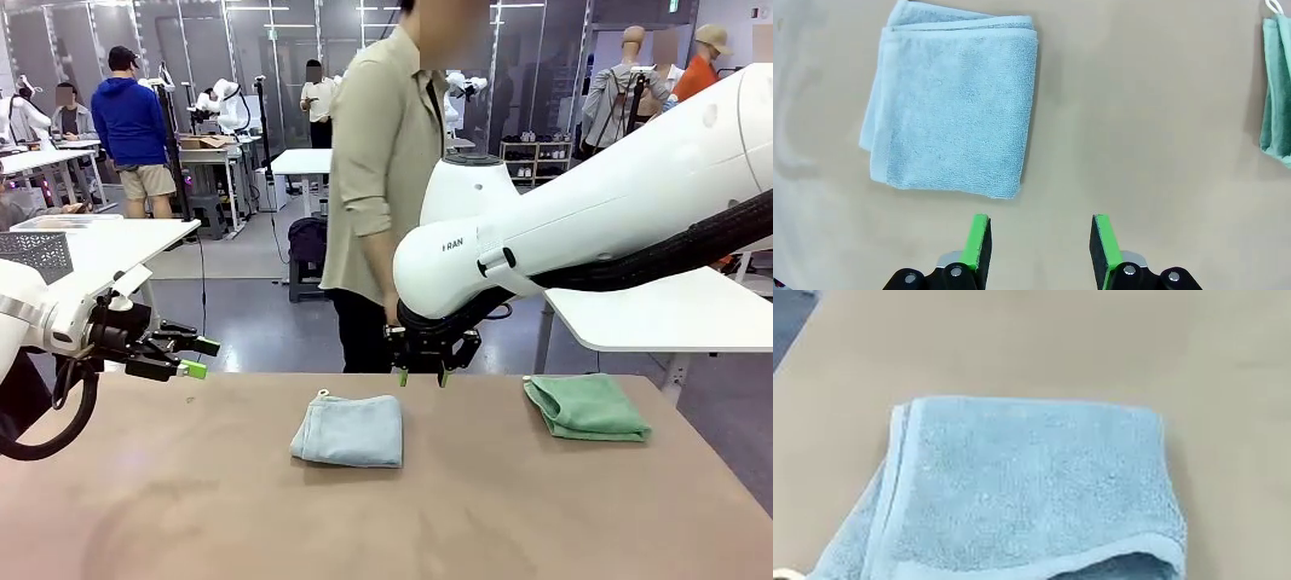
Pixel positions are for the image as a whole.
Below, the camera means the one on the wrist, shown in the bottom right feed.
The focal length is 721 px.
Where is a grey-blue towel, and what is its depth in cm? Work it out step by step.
Location: (1016, 519)
Opposite edges: (861, 498), (1185, 545)
Size in pixels = sqrt((1185 - 861)^2 + (545 - 498)^2) = 327 px
True size ≈ 19.9 cm
Distance = focal length * true size / size in pixels = 721 * 19.9 / 327 = 43.9 cm
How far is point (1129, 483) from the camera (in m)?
0.45
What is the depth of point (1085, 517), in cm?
42.9
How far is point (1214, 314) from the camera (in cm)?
61.8
